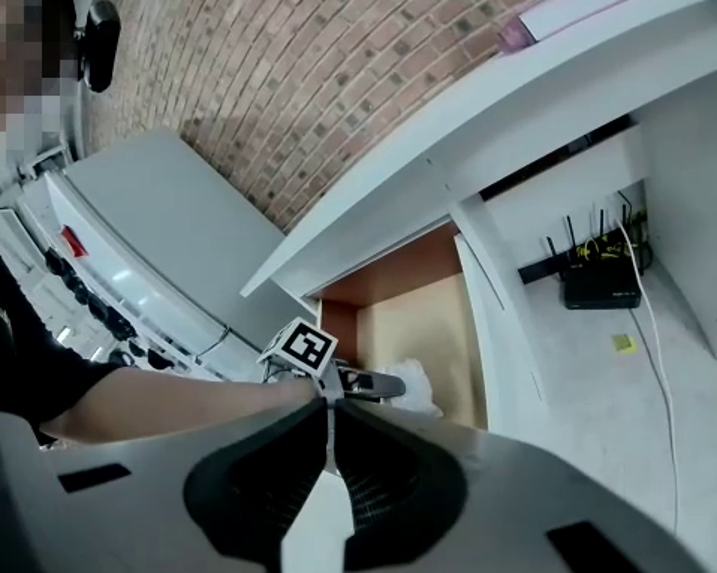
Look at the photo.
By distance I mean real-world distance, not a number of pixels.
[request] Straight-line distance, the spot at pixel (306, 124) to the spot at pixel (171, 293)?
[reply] Looks like 74.9cm.
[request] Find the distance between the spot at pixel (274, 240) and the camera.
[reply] I'd say 96.4cm.
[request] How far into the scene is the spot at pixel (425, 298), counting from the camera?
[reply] I'd estimate 40.3cm.
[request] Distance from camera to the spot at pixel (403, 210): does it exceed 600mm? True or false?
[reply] False
